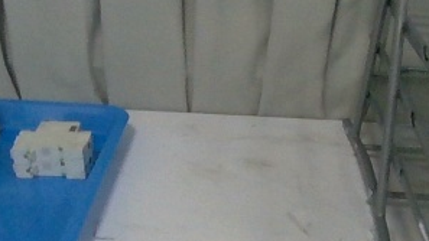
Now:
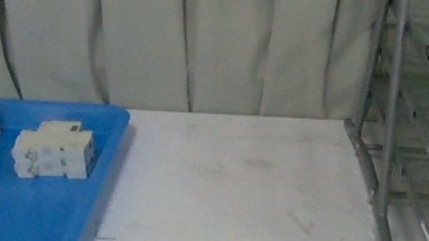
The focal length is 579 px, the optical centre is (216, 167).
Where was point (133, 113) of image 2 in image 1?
[132, 113]
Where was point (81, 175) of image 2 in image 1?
[80, 175]
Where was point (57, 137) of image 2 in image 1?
[55, 138]
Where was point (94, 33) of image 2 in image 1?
[93, 34]
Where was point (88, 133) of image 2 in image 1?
[87, 133]
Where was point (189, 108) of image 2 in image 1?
[188, 109]
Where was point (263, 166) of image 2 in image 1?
[262, 167]
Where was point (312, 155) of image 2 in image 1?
[311, 155]
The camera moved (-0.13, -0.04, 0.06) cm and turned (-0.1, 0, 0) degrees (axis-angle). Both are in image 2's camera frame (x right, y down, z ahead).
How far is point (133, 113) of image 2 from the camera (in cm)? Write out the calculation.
Match in image 1: (132, 113)
Lens distortion: small
With the camera's turn undone = (132, 113) rotated by (0.1, 0, 0) degrees = (132, 112)
Shift in x = 132 − 133 = -1 px, too small to triangulate
Depth by eye ≈ 75.7 cm
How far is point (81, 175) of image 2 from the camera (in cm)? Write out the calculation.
Match in image 1: (80, 175)
Lens distortion: small
With the camera's turn undone = (80, 175) rotated by (0.1, 0, 0) degrees = (80, 174)
Shift in x = 80 − 81 = -1 px, too small to triangulate
Depth by eye ≈ 60.5 cm
